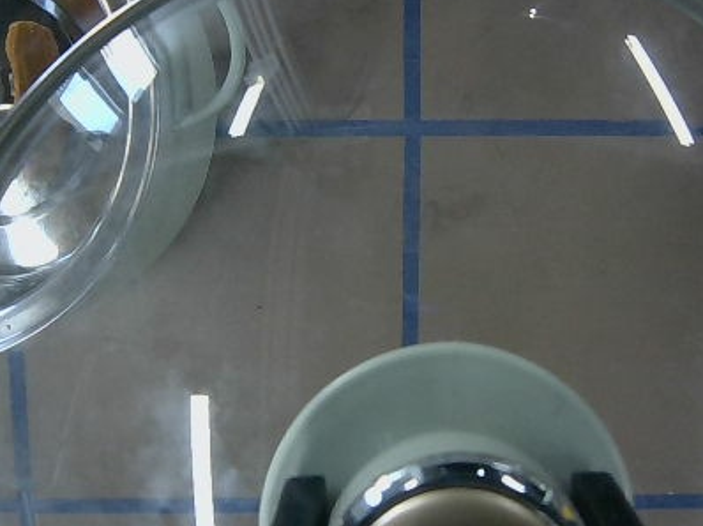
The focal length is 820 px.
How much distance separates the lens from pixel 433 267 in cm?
45.2

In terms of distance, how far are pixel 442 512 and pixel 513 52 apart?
328 millimetres

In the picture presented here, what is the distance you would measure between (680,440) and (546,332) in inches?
4.39

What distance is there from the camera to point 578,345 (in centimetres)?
49.3

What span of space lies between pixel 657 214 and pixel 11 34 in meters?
0.377

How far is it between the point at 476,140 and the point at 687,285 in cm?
16.8

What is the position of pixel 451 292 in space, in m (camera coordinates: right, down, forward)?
(0.057, 0.017, 0.469)

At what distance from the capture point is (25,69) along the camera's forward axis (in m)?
0.437

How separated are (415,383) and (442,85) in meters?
0.308

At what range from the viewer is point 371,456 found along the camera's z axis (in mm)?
150

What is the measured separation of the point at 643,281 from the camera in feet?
1.601

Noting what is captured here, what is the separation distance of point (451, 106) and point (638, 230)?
0.144 m

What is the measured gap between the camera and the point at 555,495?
0.132 m

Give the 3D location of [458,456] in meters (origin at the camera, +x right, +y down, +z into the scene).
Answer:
(0.018, 0.032, 0.136)

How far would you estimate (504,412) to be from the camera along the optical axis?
15.0 centimetres

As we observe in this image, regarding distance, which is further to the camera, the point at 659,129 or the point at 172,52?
the point at 659,129

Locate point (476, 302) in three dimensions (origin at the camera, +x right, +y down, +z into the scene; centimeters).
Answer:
(7.3, 2.3, 47.8)

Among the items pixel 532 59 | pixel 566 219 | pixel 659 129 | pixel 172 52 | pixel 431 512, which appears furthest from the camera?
pixel 566 219

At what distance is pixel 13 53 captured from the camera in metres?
0.438

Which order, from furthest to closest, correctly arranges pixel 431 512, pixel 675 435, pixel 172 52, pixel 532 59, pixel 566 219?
1. pixel 675 435
2. pixel 566 219
3. pixel 532 59
4. pixel 172 52
5. pixel 431 512

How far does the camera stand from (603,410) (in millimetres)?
502

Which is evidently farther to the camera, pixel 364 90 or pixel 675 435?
pixel 675 435

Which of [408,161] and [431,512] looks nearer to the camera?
[431,512]
